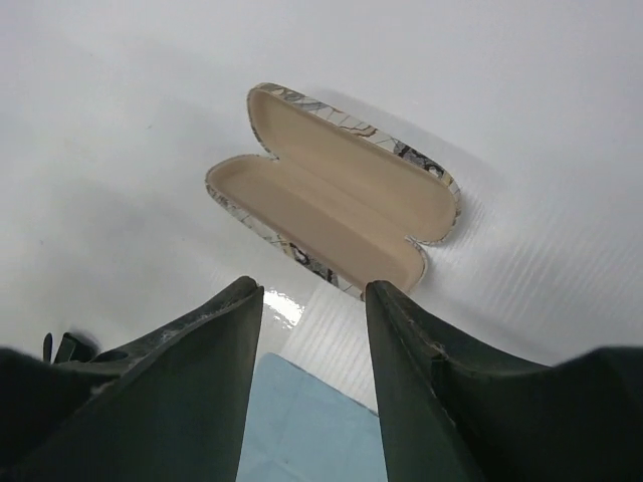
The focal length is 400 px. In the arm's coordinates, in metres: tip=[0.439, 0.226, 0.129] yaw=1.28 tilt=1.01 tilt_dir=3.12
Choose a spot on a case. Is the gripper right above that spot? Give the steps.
Case: at (340, 195)
Where the gripper would land: (388, 280)
Gap right in the picture: about -0.035 m
Gap up in the picture: about 0.060 m
Picture right, in the arm's axes = (cos(yaw), sin(yaw)) = (cos(1.28), sin(1.28)) = (0.287, 0.958)
Picture up, in the arm's axes = (-sin(yaw), cos(yaw)) = (-0.958, 0.287)
Move = gap right * picture right + gap up * picture up = -0.035 * (0.287, 0.958) + 0.060 * (-0.958, 0.287) = (-0.068, -0.016) m
Target = tip + move = (0.439, 0.226) + (-0.068, -0.016) = (0.371, 0.210) m
Length of the move = sqrt((-0.068)^2 + (-0.016)^2) = 0.070 m
Lined up (within 0.02 m)? 0.070 >= 0.02, so no
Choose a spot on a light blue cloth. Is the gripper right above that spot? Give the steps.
Light blue cloth: at (308, 434)
Where the gripper would land: (388, 280)
Gap right in the picture: about -0.058 m
Gap up in the picture: about -0.109 m
Picture right, in the arm's axes = (cos(yaw), sin(yaw)) = (cos(1.28), sin(1.28)) = (0.287, 0.958)
Picture up, in the arm's axes = (-sin(yaw), cos(yaw)) = (-0.958, 0.287)
Move = gap right * picture right + gap up * picture up = -0.058 * (0.287, 0.958) + (-0.109) * (-0.958, 0.287) = (0.088, -0.087) m
Target = tip + move = (0.439, 0.226) + (0.088, -0.087) = (0.527, 0.139) m
Length of the move = sqrt(0.088^2 + (-0.087)^2) = 0.124 m
Lined up (within 0.02 m)? 0.124 >= 0.02, so no
